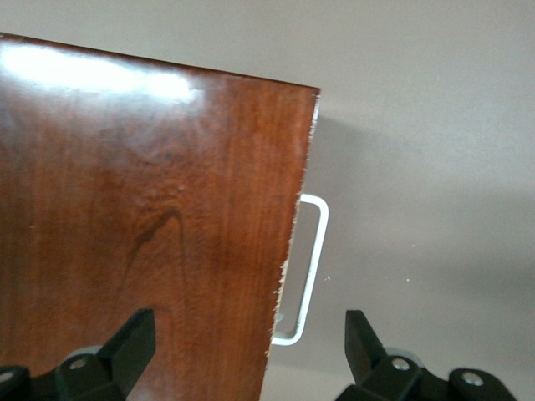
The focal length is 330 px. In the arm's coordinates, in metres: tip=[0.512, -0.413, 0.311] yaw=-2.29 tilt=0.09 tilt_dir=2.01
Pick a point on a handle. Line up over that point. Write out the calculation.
Handle: at (288, 338)
Going straight down, the gripper lands at: (262, 256)
Gap right in the image ≈ 0.021 m
Gap up in the image ≈ -0.114 m
Image right, in the arm's axes = (cos(yaw), sin(yaw)) = (cos(-2.29), sin(-2.29)) = (-0.659, -0.752)
Image up, in the arm's axes = (-sin(yaw), cos(yaw)) = (0.752, -0.659)
Move = gap right × image right + gap up × image up = 0.021 × (-0.659, -0.752) + (-0.114) × (0.752, -0.659) = (-0.100, 0.059) m
Goal = tip + move = (0.512, -0.413) + (-0.100, 0.059) = (0.412, -0.354) m
Length of the move = √((-0.100)² + 0.059²) = 0.116 m
Already lined up (within 0.02 m)? 0.116 ≥ 0.02, so no
